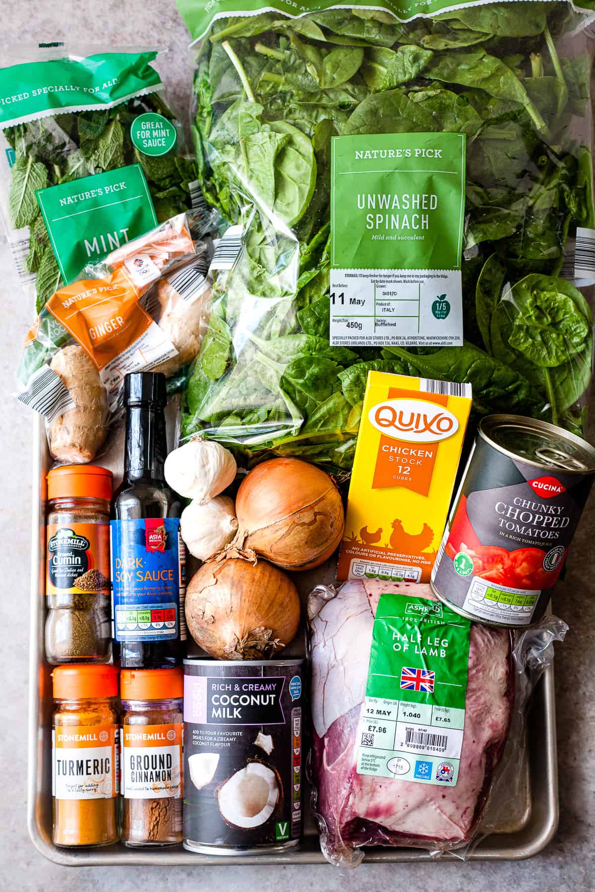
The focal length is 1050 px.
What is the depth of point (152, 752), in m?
0.603
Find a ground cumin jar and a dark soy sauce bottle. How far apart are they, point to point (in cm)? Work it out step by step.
Ground cumin jar: pixel (78, 565), depth ≈ 61.6 cm
Dark soy sauce bottle: pixel (146, 538), depth ≈ 60.6 cm
Difference in the image plane ≈ 4.5 cm
Depth difference = 61.6 − 60.6 = 1.0 cm
Total distance = √(difference in the image plane² + depth difference²) = √(4.5² + 1.0²) = 4.6 cm
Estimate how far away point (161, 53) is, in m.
0.679
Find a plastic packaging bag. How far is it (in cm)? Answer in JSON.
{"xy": [348, 711], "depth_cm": 58.5}
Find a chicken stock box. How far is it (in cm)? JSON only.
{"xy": [403, 477], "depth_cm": 60.5}
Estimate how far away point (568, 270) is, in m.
0.610
